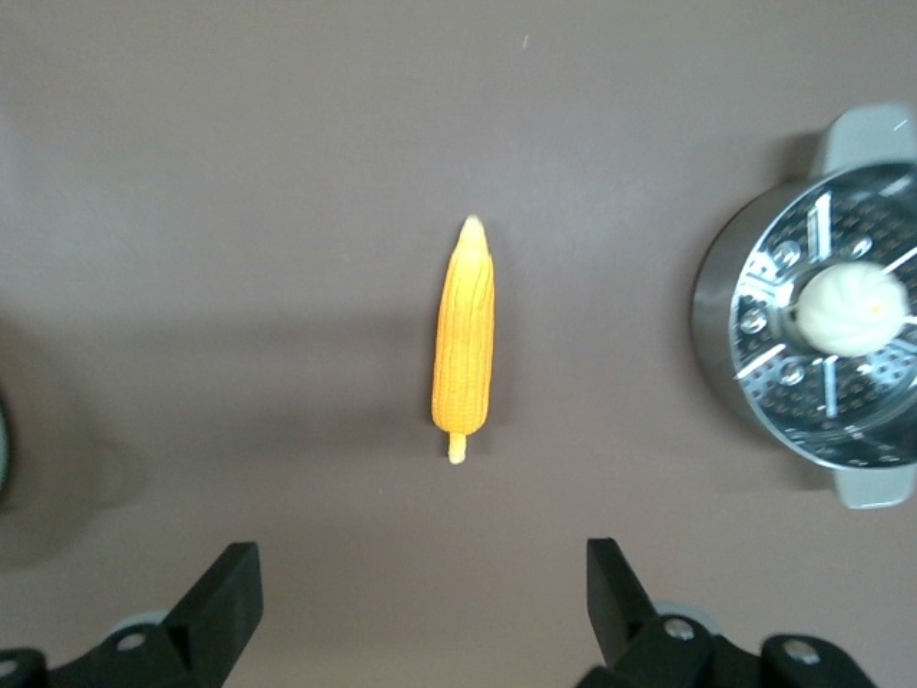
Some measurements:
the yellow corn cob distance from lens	44.5 centimetres
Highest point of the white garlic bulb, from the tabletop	5.1 centimetres
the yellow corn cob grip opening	4.4 centimetres
